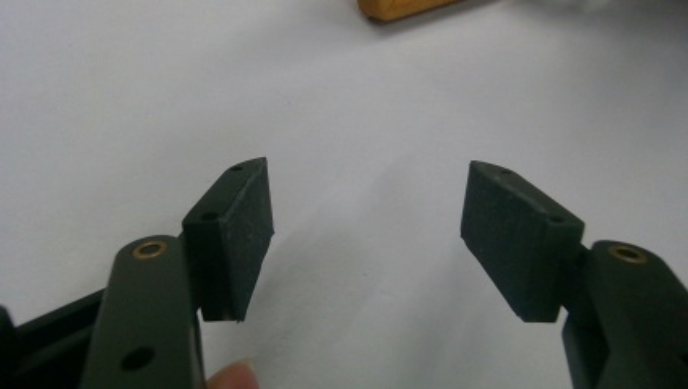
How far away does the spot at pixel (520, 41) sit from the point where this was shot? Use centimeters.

roughly 19.1 centimeters

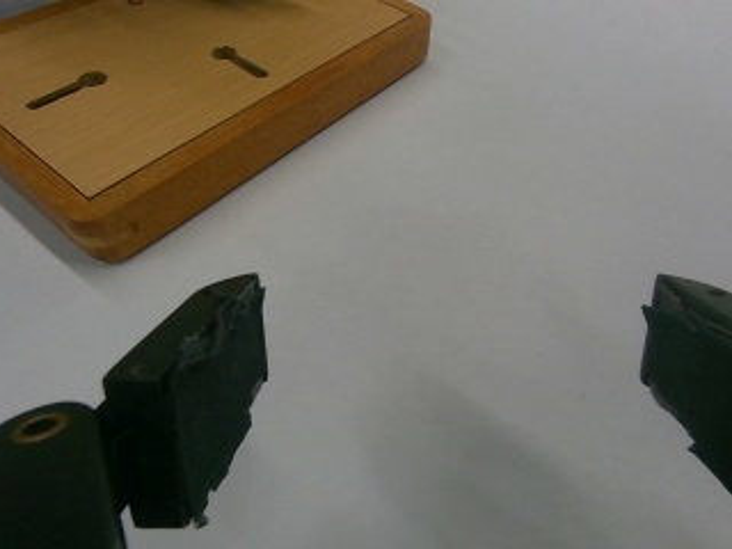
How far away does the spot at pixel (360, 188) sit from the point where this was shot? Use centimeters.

roughly 18.5 centimeters

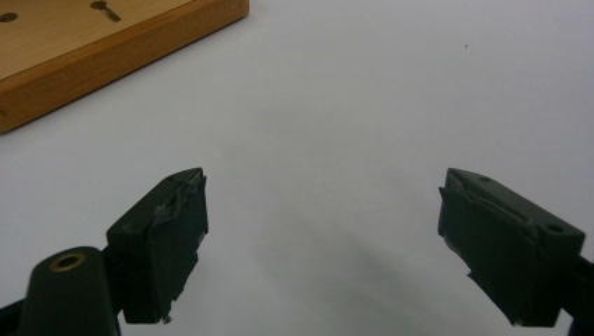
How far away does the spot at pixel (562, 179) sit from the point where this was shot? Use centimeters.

roughly 15.6 centimeters

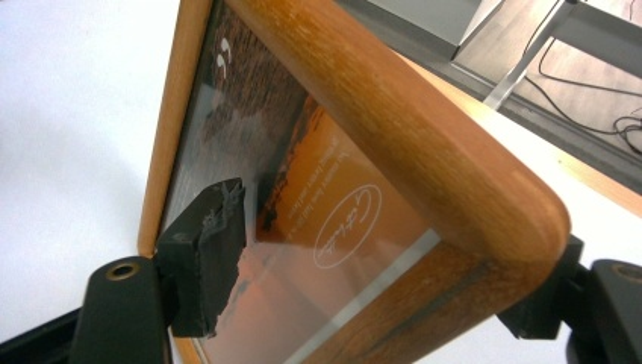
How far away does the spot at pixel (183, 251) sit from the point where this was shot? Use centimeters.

roughly 6.9 centimeters

